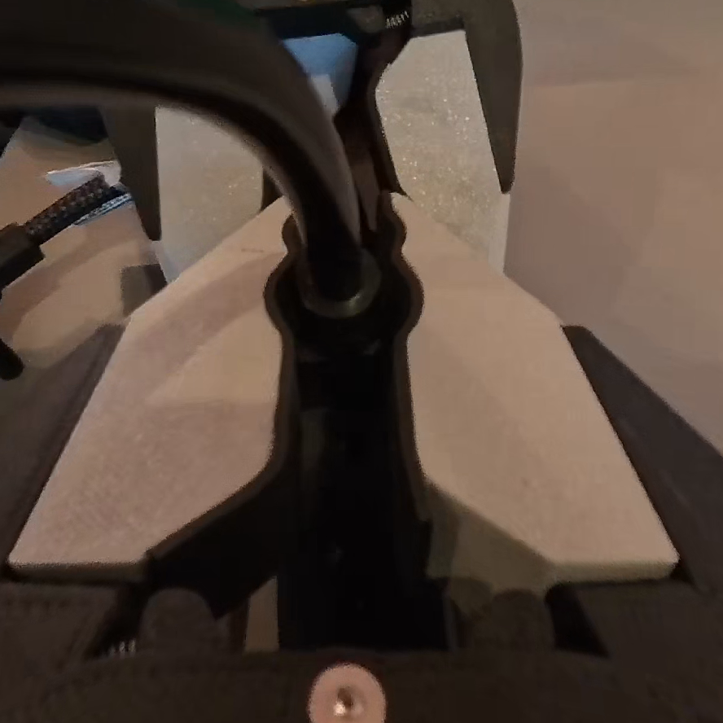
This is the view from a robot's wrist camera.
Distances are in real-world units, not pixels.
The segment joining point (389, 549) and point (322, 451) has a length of 31mm.
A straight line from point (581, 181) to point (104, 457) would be 198mm long.
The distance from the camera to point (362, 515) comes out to 179mm.
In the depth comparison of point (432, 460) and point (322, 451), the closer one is point (432, 460).
